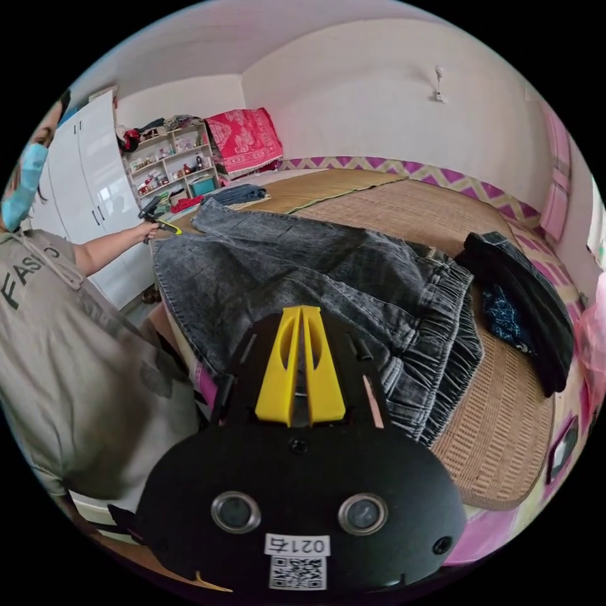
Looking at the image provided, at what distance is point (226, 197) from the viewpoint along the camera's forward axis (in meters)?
1.158

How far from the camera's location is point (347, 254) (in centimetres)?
54.7

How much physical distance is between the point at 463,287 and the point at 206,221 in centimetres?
142.8

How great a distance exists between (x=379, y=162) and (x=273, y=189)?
1.833 metres

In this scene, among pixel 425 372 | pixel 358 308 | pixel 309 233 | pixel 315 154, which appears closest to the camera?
pixel 425 372

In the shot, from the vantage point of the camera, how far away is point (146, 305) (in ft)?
8.308

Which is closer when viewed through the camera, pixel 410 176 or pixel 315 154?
pixel 410 176

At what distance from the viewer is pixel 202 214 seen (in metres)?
1.110

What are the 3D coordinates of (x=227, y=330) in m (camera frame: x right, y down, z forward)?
(-0.187, 0.057, 0.409)

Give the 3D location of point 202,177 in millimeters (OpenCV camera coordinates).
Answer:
(-2193, -2793, 2892)

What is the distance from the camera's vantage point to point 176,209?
6.713ft

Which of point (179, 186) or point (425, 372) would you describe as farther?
point (179, 186)

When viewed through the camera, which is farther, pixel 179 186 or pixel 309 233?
pixel 179 186

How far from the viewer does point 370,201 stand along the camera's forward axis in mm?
1045

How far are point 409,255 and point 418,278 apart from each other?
4.40 inches

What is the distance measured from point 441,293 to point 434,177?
2602 millimetres

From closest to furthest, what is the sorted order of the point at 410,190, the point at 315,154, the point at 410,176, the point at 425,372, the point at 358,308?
the point at 425,372
the point at 358,308
the point at 410,190
the point at 410,176
the point at 315,154

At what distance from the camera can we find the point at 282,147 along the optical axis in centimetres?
299.3

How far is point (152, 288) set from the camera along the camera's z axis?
104.16 inches

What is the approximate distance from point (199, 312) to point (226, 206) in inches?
41.77

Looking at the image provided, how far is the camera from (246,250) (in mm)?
672

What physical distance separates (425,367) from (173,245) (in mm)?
1291

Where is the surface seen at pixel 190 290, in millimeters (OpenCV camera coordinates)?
(-406, -60, 560)
